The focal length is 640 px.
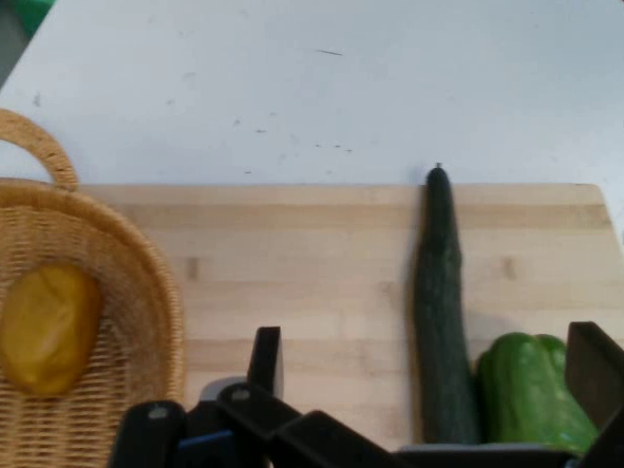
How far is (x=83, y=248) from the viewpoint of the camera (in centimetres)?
47.0

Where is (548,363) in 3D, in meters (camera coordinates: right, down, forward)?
(0.147, 0.081, 0.404)

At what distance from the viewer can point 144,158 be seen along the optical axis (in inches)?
22.50

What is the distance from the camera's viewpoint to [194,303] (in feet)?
1.58

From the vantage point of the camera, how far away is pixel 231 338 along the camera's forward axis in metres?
0.47

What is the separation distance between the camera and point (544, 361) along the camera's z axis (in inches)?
15.88

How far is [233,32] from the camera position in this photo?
2.167 ft

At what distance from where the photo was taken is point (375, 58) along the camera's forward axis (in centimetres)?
64.5

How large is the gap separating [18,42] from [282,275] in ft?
1.59

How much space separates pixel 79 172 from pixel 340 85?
0.26 m

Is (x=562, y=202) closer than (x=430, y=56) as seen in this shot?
Yes

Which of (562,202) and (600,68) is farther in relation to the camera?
(600,68)

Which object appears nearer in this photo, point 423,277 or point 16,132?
point 16,132

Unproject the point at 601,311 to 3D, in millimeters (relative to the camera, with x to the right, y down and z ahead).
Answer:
(216, 58, 485)

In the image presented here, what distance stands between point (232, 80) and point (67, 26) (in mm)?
189

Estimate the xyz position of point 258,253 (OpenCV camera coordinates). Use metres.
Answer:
(-0.043, 0.015, 0.505)

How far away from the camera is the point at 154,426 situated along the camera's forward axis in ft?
0.39

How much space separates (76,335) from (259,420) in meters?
0.32

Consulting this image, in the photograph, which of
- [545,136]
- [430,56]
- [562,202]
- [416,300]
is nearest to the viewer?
[416,300]

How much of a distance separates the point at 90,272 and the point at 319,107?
0.26 meters

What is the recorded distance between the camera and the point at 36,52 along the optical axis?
0.64 metres

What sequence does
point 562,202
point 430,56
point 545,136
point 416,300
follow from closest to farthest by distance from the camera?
1. point 416,300
2. point 562,202
3. point 545,136
4. point 430,56

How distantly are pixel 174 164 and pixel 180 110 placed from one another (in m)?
0.06
